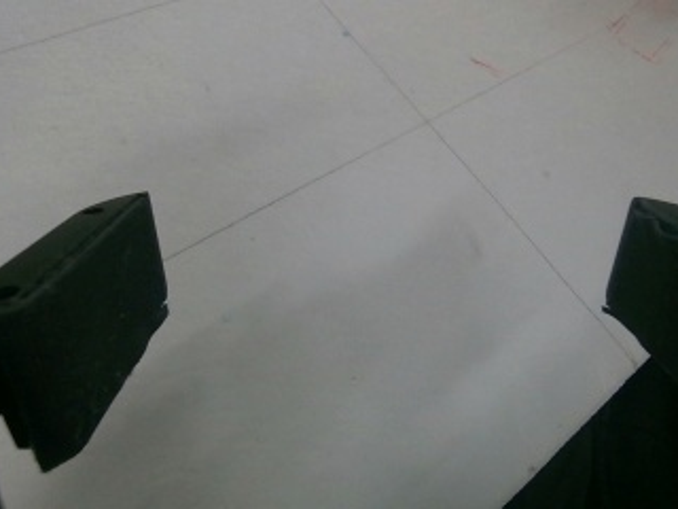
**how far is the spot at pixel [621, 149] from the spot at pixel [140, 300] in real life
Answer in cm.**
18.4

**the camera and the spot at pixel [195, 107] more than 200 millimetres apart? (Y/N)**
N

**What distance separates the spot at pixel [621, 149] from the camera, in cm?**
17.8

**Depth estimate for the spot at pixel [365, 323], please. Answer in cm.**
13.5

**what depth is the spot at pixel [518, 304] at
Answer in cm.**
14.5

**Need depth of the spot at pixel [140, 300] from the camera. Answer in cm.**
8.0

